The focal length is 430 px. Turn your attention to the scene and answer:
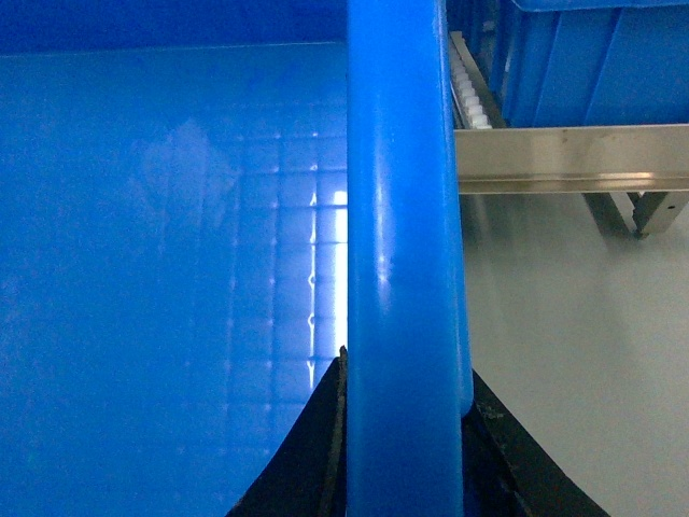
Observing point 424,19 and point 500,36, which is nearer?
point 424,19

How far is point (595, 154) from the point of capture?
614 mm

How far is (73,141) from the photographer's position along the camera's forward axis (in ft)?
0.852

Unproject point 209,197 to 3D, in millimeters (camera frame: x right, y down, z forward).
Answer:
(-81, -39, 246)

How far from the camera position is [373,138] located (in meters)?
0.074

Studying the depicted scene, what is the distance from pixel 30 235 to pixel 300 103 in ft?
0.567

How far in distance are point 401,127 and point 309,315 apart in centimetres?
16.4

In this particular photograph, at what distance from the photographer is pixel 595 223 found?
3.126ft

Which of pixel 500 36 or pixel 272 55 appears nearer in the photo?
pixel 272 55

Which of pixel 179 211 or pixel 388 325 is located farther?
pixel 179 211

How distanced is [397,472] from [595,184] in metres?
0.695

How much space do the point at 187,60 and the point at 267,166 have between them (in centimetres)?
8.9

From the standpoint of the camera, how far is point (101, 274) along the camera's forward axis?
239mm

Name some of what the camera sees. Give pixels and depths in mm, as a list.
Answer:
- steel rail (571, 157): 620 mm
- bracket (638, 211): 923 mm

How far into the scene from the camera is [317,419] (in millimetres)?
74

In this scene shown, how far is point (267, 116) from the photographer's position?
10.08 inches

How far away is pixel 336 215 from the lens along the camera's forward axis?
23.5cm

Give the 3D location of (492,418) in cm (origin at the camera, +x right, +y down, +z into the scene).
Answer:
(2.5, 2.7, 7.6)
